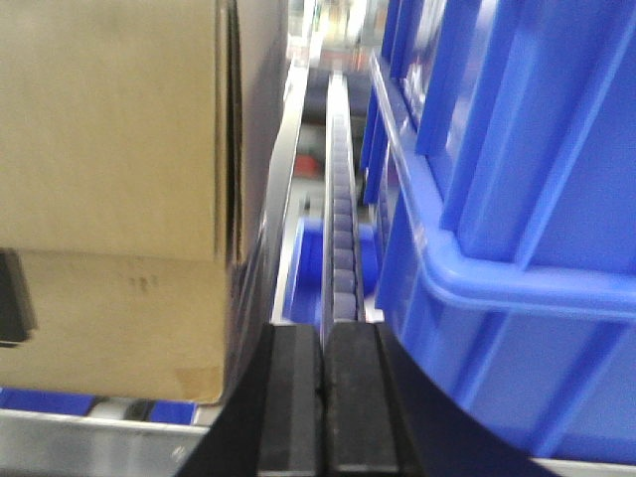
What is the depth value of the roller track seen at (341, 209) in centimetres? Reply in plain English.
The camera is separated from the roller track seen at (341, 209) by 59.5 centimeters.
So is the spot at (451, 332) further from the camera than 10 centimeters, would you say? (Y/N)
Y.
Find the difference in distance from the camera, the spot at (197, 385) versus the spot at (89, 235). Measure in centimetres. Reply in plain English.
The range offset of the spot at (197, 385) beyond the spot at (89, 235) is 7.2 centimeters.
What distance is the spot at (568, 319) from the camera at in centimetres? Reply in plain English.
The z-distance from the camera to the spot at (568, 319) is 26.2 centimeters.
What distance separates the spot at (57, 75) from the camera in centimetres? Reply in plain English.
Relative to the camera, the spot at (57, 75) sits at a depth of 20.2 centimeters.
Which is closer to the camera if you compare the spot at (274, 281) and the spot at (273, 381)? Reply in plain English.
For the spot at (274, 281) versus the spot at (273, 381), closer to the camera is the spot at (273, 381).
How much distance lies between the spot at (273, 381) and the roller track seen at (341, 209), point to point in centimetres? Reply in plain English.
Measured point to point, the spot at (273, 381) and the roller track seen at (341, 209) are 50.7 centimeters apart.
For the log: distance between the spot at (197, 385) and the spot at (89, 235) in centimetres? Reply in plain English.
A straight line from the spot at (197, 385) to the spot at (89, 235) would be 12.6 centimeters long.
